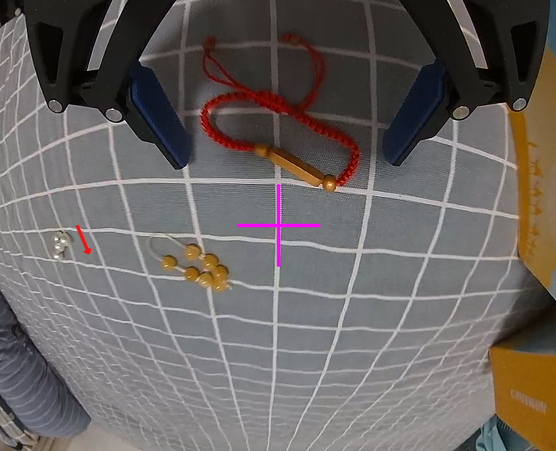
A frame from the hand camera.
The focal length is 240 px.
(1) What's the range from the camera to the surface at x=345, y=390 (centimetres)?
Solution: approx. 22.9 cm
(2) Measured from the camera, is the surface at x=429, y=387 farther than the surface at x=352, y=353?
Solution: yes
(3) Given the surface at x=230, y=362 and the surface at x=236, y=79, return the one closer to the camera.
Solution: the surface at x=236, y=79
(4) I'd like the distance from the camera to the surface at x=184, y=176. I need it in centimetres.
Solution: approx. 12.4 cm
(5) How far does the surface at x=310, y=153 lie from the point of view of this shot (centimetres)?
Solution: approx. 11.5 cm
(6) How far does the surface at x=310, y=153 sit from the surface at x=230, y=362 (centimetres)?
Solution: approx. 20.5 cm
